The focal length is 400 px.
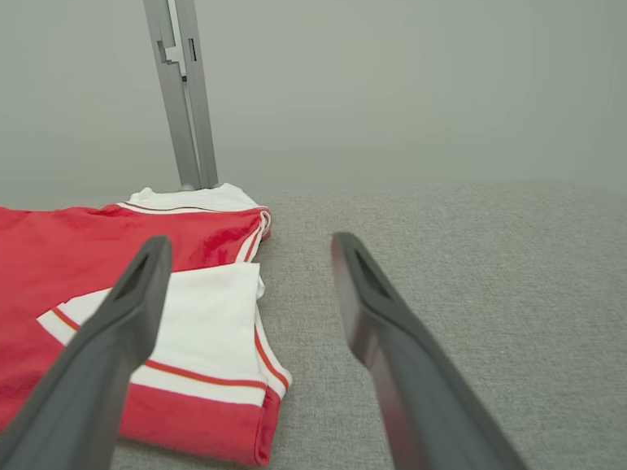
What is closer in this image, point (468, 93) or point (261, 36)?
point (261, 36)

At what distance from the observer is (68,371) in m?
0.063

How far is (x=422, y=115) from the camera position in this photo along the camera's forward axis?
2.290 ft

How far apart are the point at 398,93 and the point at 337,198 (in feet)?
1.092

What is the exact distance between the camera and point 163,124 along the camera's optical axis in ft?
2.232

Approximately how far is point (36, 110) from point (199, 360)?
689 millimetres

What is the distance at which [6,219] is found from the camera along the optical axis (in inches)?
14.35

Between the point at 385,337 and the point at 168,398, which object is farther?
the point at 168,398

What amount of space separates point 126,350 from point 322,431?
15.8cm

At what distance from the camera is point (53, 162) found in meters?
0.704

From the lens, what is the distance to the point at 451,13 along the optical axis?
2.025 feet

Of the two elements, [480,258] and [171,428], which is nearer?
[171,428]

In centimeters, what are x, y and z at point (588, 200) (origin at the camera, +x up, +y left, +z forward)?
(3.4, -25.5, 42.6)

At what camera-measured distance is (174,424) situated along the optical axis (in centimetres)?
18.3

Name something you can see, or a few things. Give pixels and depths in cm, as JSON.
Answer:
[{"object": "white sleeve", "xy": [203, 330], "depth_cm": 23.1}]

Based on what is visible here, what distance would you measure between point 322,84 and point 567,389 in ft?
1.794

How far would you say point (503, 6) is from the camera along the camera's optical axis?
617 millimetres

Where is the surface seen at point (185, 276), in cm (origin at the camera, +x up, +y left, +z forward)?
(-2.8, 8.3, 25.6)
